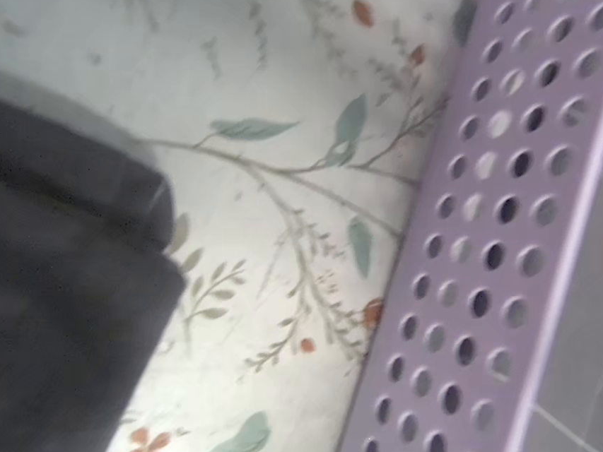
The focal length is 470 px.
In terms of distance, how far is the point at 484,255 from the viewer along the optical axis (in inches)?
5.50

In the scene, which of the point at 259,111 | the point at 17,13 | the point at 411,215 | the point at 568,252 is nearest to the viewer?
the point at 568,252

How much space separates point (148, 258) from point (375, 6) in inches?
4.43

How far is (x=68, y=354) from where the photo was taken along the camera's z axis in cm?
14.0

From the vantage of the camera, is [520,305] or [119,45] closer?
[520,305]

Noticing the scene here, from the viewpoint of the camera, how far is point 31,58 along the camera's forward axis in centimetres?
13.7

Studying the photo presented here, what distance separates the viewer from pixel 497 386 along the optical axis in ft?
0.386

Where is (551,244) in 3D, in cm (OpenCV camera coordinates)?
(6.7, 0.4, 11.6)

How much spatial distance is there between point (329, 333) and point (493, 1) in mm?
138

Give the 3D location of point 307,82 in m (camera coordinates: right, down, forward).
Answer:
(0.004, -0.045, 0.168)

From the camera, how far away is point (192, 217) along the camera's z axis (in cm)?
15.5

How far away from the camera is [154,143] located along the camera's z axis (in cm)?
15.0

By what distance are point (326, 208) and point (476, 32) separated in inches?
3.60

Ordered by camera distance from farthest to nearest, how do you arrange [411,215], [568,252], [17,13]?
[411,215], [17,13], [568,252]

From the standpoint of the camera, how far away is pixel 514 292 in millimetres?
122

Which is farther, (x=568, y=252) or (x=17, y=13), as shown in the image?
(x=17, y=13)

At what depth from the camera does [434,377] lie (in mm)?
145

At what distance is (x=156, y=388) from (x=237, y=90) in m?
0.089

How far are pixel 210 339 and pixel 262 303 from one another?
0.020m

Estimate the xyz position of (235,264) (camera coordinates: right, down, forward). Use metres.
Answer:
(-0.020, 0.012, 0.162)

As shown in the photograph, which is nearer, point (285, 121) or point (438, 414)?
point (438, 414)

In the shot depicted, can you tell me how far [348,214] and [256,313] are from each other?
4.7 cm

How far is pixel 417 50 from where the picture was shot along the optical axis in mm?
185
